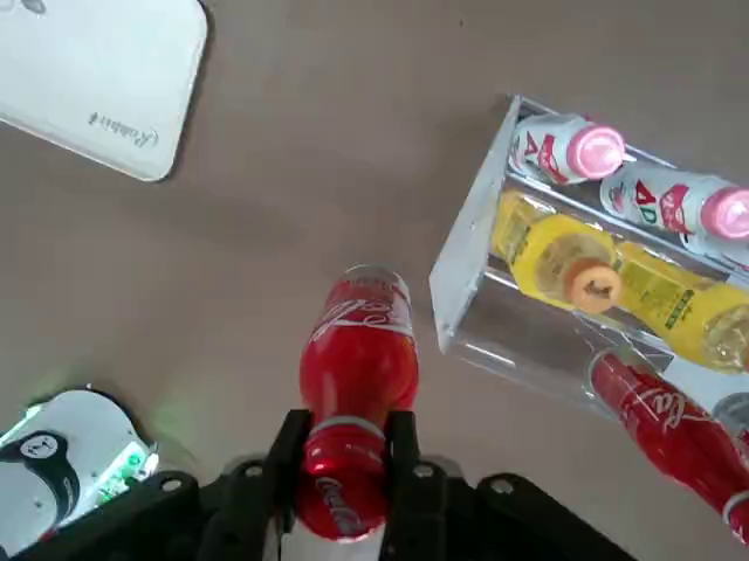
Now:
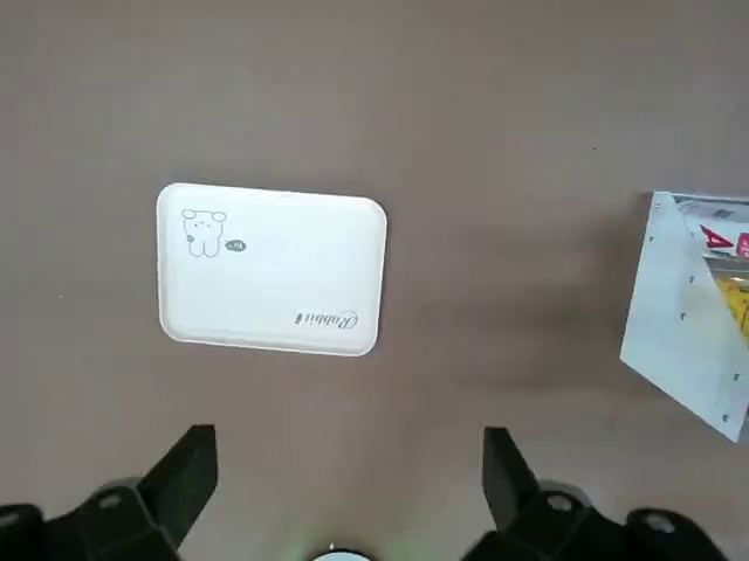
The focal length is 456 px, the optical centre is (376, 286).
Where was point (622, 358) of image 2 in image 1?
[430, 278]
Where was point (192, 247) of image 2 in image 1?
out of view
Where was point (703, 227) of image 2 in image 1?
[529, 133]
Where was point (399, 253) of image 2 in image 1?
[218, 76]
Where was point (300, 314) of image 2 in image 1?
[95, 115]
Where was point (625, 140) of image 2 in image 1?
[498, 23]
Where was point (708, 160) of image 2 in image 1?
[582, 80]
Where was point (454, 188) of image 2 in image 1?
[294, 18]
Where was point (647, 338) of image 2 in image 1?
[449, 255]
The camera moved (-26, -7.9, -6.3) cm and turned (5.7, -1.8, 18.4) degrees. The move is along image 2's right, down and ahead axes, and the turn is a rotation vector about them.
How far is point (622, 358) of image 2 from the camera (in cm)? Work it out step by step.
Same point in image 1: (430, 278)
Lens distortion: small
Corrected for the turn = (430, 278) rotated by (-5.7, 1.8, -18.4) degrees = (446, 304)
Parallax in x = 446 - 622 = -176 px
Pixels from centre = 446 - 376 = 70 px
Depth = (focal length * move right - pixels from centre * move ahead) / parallax = (456 * (-26) - 70 * (-6.3)) / (-176) = (-11856 - (-441)) / (-176) = -11415 / (-176) = 64.9 cm
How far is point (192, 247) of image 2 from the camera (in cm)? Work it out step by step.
Same point in image 1: out of view, so can't triangulate
Estimated depth ≈ 62.0 cm
